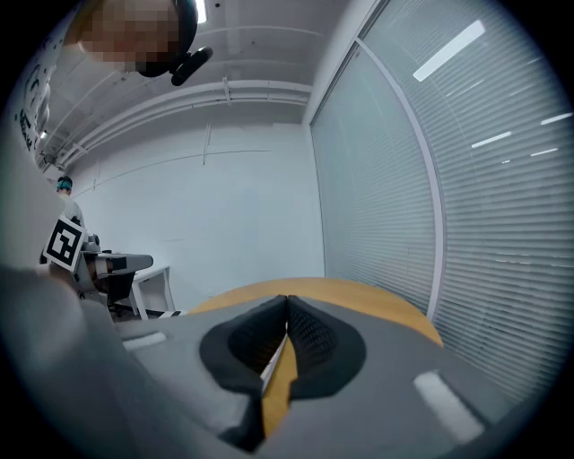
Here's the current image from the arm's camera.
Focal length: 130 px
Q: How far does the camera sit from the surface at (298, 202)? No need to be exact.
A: 1.7 metres.
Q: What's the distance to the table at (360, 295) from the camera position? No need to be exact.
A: 0.6 metres.
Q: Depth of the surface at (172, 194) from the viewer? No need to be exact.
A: 1.4 metres.
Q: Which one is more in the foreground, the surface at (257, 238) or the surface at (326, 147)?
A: The surface at (326, 147).
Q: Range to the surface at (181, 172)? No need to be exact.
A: 1.4 metres.
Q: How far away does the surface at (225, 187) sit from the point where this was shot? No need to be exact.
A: 1.5 metres.
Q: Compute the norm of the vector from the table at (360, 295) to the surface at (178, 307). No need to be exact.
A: 2.1 metres.
